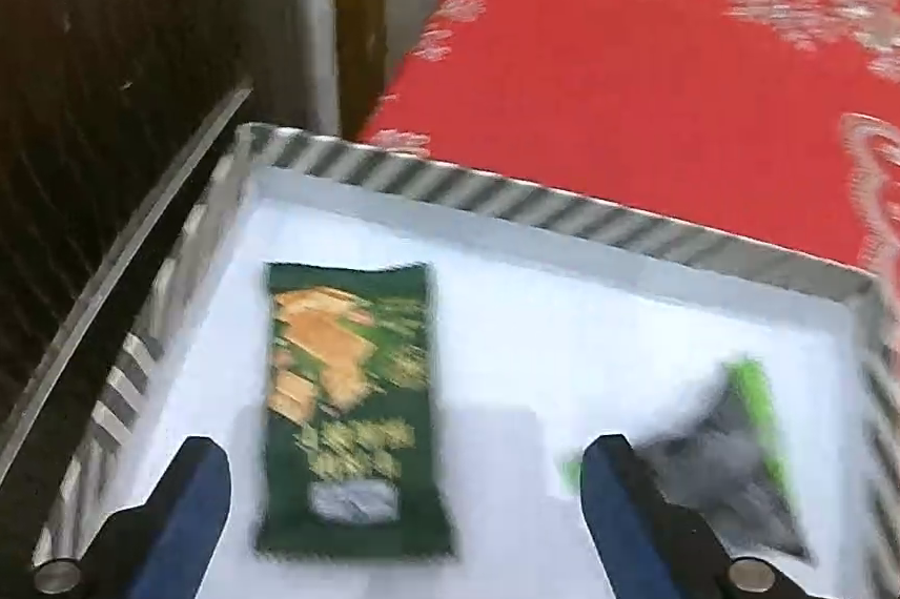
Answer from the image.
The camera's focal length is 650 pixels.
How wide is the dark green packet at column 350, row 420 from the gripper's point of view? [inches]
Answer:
1.8 inches
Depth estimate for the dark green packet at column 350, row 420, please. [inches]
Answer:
6.9 inches
